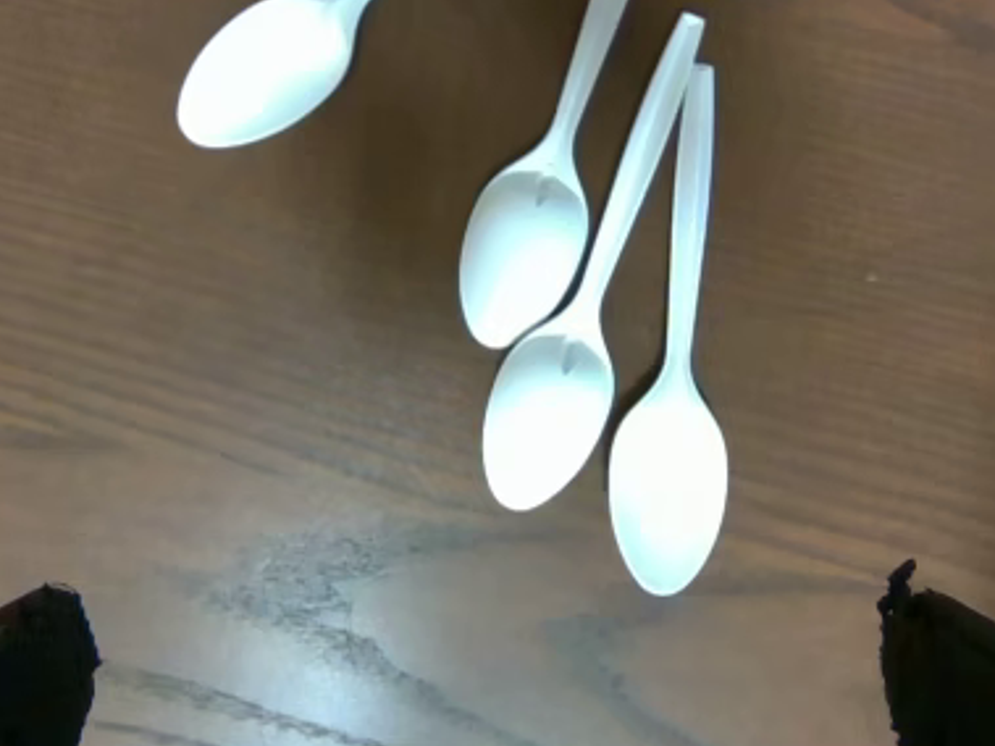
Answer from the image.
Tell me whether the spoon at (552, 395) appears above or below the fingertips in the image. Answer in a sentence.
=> In the image, the spoon at (552, 395) is above the fingertips.
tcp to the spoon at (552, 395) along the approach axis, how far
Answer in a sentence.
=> Projected onto the approach axis, the distance from the fingertips to the spoon at (552, 395) comes to 164 mm.
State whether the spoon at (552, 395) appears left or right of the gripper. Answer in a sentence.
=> To reach the spoon at (552, 395), the hand has to go right.
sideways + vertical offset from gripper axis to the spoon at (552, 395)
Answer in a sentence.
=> It's 24 mm to the right and 64 mm down in the gripper's frame.
